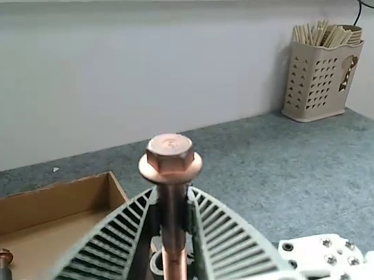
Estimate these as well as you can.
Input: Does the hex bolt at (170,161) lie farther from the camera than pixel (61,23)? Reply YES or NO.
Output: NO.
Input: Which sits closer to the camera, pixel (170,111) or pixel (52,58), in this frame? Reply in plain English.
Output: Pixel (52,58) is the nearer one.
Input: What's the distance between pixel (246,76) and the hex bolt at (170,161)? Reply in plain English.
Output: It's about 56.3 centimeters.
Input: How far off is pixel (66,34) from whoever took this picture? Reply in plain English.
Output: Maybe 44.0 centimeters.
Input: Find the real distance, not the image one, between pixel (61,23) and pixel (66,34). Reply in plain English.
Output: Around 1.5 centimeters.
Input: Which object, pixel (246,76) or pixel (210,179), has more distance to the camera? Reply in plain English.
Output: It's pixel (246,76).
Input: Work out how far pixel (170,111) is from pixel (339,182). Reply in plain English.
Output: It's about 30.7 centimeters.
